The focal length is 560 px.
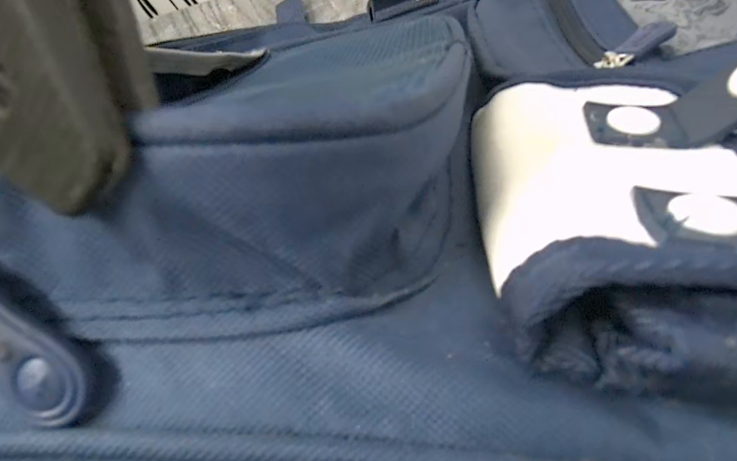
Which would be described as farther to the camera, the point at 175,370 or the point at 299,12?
the point at 299,12

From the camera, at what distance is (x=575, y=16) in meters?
0.256

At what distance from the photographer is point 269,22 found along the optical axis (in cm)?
48.3

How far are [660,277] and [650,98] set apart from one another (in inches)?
4.51

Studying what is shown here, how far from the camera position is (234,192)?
0.274 ft

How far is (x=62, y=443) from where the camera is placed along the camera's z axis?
90mm

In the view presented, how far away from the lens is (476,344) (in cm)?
8.9

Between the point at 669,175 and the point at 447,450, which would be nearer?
the point at 447,450

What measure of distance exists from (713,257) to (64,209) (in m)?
0.091

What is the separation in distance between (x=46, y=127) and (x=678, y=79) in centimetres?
18.1

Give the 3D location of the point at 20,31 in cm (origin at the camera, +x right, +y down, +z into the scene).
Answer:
(-4.4, -2.3, 7.9)

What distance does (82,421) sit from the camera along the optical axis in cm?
9.0

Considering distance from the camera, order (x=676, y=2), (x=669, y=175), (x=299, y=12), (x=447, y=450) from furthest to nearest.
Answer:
1. (x=299, y=12)
2. (x=676, y=2)
3. (x=669, y=175)
4. (x=447, y=450)

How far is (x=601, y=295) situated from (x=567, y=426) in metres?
0.019

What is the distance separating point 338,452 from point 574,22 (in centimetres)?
22.8

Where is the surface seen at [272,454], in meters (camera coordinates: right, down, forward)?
(-0.015, 0.032, 0.083)

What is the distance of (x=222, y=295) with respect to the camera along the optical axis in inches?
3.61

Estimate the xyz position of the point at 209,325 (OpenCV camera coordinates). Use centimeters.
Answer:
(-2.6, 1.5, 9.2)

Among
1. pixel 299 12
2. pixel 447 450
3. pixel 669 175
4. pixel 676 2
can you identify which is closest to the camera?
pixel 447 450

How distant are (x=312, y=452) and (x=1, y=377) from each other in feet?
0.166

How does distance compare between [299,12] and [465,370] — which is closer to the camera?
[465,370]

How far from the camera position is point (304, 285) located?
0.299 feet

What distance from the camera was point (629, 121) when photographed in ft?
0.480
